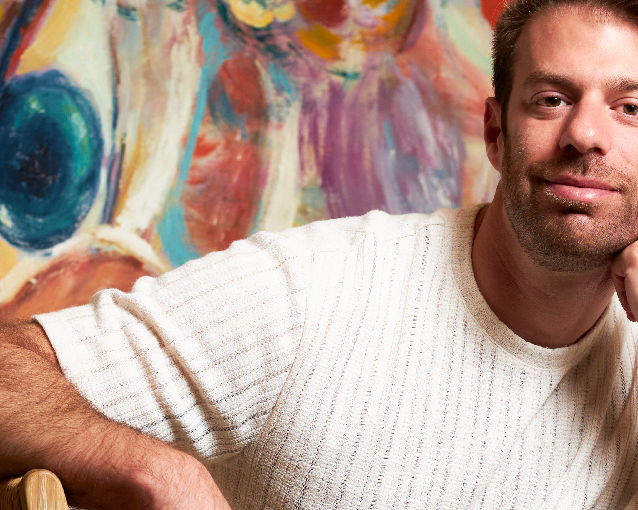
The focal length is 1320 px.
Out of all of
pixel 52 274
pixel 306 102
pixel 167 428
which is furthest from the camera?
pixel 306 102

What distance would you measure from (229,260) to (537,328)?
0.32 metres

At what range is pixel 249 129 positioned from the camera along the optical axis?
224cm

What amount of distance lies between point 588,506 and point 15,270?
0.97m

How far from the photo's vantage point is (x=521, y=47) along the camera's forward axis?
4.44ft

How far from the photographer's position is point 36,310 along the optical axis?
6.40 feet

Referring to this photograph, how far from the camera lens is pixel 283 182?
2277mm

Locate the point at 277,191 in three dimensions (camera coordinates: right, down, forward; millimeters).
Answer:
(-70, -108, 2271)

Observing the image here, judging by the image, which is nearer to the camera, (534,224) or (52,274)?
(534,224)

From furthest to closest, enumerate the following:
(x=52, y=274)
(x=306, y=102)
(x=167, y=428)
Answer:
(x=306, y=102), (x=52, y=274), (x=167, y=428)

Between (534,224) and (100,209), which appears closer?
(534,224)

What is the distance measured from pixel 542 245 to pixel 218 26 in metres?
1.09

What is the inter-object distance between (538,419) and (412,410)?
0.46 ft

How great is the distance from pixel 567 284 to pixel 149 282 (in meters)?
0.41

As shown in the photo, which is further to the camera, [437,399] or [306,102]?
[306,102]

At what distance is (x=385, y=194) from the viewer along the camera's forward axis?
95.4 inches

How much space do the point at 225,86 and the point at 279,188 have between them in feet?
0.64

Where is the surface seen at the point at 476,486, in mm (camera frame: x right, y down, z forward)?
(151, 223, 1259)

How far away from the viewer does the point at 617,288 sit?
4.30 feet

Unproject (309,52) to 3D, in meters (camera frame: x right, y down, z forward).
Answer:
(-0.02, -0.36, 2.33)

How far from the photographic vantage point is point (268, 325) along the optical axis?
121 cm

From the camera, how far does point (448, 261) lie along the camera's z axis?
133cm

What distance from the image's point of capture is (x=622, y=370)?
1352 mm
